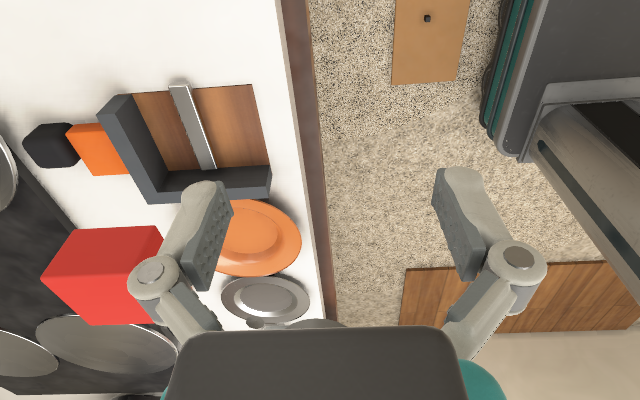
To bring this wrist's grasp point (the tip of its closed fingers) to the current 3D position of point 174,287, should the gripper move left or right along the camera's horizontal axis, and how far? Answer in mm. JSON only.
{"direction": "left", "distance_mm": 40}

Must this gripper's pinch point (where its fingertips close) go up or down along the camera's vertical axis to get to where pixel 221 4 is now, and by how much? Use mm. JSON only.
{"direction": "up", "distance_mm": 140}

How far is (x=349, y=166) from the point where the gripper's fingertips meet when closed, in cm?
141.6

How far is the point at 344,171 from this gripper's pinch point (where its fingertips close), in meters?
1.431

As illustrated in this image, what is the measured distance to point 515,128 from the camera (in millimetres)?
1077

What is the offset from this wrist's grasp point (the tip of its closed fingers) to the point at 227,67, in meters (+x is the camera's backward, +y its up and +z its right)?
(-0.168, 0.106, -0.080)

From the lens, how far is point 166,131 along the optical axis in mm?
328

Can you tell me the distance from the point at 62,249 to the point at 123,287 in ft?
0.143

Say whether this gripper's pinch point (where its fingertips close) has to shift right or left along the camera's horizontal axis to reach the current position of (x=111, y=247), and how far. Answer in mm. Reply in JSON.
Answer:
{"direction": "left", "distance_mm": 116}

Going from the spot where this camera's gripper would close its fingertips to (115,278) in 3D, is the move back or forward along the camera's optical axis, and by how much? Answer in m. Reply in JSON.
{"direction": "forward", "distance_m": 0.055}

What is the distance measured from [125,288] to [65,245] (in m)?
0.045

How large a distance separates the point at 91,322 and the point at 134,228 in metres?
0.065

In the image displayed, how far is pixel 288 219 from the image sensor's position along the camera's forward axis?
38.3cm

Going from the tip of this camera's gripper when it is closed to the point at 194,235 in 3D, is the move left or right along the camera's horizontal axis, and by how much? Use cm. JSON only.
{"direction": "left", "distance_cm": 3.9}

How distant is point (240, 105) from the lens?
1.015 ft

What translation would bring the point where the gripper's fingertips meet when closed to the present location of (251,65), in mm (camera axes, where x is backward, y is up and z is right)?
(-167, 107, -60)

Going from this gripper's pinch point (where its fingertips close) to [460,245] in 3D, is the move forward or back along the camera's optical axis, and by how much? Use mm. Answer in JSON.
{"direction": "back", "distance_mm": 25}

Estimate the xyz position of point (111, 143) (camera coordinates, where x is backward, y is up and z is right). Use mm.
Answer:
(-319, 52, -191)

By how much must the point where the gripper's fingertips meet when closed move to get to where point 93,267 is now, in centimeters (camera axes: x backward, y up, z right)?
(-5.8, -3.8, -11.9)

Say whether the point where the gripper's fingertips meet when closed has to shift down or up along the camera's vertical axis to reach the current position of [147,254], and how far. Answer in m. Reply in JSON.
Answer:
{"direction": "down", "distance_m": 0.033}
